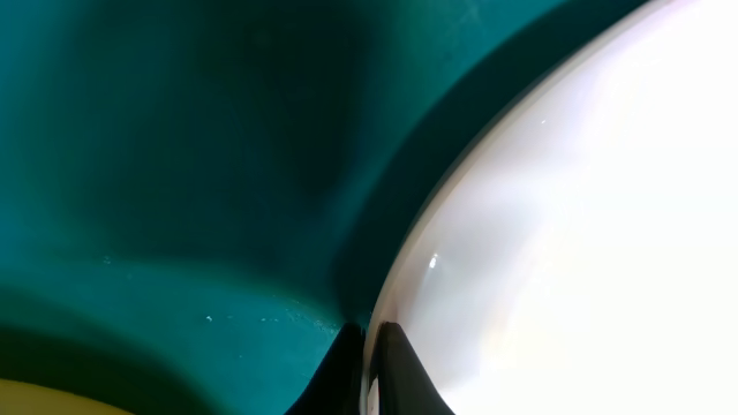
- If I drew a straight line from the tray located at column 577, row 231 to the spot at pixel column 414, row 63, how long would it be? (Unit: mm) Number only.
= 59
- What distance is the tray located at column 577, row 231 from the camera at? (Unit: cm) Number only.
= 9.5
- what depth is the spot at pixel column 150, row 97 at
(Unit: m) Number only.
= 0.073
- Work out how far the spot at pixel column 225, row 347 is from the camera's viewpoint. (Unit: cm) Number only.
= 10.3
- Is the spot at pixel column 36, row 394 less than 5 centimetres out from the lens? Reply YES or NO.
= NO
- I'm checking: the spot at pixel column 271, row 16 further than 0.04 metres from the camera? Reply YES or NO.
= YES
